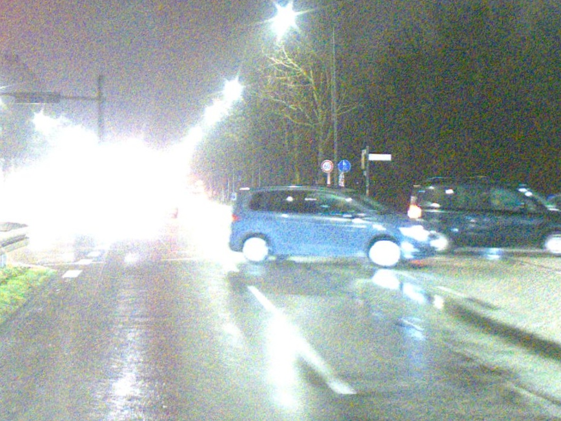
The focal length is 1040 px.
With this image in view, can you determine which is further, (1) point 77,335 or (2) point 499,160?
(2) point 499,160

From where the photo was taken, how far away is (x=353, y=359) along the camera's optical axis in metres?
10.1

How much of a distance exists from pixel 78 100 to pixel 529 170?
25592mm

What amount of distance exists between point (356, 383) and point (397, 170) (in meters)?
38.2

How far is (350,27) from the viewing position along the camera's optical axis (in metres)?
56.8

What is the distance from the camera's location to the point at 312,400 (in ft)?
27.0

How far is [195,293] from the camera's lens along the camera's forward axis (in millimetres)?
15930

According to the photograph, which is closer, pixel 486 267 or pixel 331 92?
pixel 486 267

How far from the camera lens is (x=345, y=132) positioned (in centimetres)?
5330

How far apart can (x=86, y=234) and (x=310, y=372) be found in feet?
110

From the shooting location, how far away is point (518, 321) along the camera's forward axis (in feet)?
44.2

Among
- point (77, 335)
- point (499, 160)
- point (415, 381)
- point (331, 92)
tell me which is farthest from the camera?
point (499, 160)

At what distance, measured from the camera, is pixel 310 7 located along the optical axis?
58.7 m

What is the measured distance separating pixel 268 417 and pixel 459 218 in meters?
18.4

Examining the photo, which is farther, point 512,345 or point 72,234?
point 72,234

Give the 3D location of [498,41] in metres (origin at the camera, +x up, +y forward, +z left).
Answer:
(10.77, 71.23, -14.55)

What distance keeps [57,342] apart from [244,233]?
1177cm

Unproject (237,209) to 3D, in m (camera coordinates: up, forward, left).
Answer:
(0.02, 22.53, 0.92)

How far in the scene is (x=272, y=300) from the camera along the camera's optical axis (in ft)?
50.1

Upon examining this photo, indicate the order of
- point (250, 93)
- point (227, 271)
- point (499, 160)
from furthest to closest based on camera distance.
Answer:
point (250, 93)
point (499, 160)
point (227, 271)

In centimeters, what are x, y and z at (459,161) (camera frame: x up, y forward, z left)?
(282, 6363, -1069)

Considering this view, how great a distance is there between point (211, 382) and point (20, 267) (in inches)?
371

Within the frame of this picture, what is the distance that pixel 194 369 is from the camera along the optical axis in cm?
926
